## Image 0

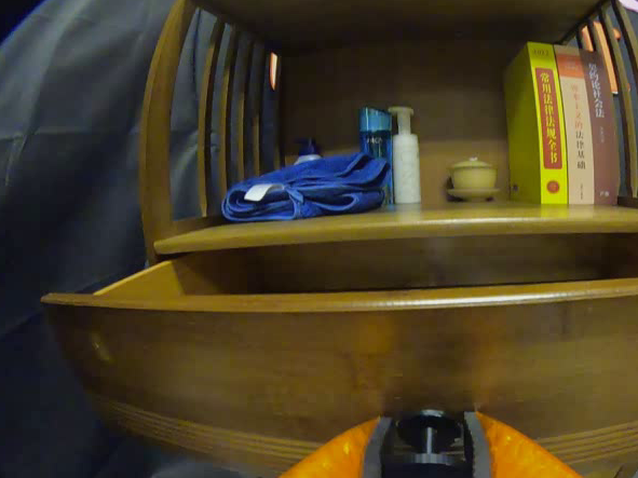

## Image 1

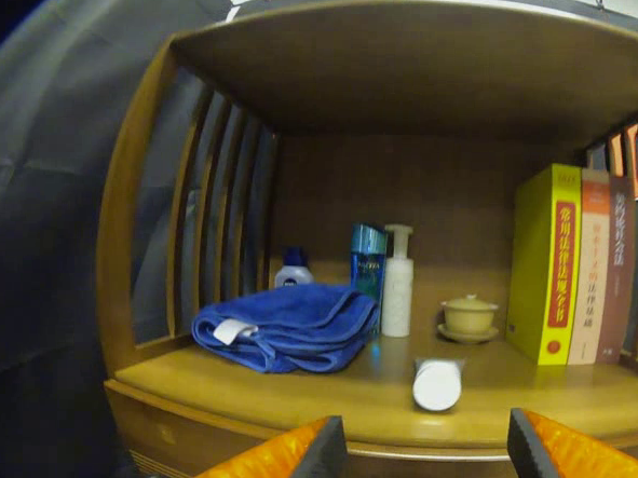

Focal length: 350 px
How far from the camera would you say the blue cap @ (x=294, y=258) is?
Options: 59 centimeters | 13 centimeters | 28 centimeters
59 centimeters
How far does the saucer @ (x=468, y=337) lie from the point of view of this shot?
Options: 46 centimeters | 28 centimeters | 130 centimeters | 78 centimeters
46 centimeters
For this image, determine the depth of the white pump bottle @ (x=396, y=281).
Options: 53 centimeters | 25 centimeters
53 centimeters
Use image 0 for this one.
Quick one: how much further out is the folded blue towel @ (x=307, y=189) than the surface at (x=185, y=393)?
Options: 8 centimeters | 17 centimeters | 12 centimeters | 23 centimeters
23 centimeters
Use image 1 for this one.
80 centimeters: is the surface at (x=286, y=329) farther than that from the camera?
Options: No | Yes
No
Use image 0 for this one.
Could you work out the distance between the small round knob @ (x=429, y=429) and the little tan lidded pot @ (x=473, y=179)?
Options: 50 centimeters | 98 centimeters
50 centimeters
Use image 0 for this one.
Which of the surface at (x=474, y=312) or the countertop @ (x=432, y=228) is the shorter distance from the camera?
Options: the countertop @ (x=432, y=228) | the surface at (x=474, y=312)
the surface at (x=474, y=312)
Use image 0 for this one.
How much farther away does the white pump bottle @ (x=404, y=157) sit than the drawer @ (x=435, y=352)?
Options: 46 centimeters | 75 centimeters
46 centimeters
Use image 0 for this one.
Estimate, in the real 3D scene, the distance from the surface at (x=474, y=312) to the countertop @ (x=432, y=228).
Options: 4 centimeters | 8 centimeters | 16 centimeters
16 centimeters
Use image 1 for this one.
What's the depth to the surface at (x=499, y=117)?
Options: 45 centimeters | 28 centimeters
45 centimeters
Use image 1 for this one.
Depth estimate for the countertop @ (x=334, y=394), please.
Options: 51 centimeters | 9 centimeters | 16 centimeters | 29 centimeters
29 centimeters
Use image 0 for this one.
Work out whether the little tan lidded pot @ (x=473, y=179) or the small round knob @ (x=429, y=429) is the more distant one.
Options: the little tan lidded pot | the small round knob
the little tan lidded pot
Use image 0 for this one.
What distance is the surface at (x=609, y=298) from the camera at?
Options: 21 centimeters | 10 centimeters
10 centimeters
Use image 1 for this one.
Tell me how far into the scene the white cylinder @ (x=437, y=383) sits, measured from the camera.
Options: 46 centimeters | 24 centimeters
24 centimeters
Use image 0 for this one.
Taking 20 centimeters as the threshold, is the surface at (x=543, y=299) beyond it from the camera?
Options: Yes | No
No
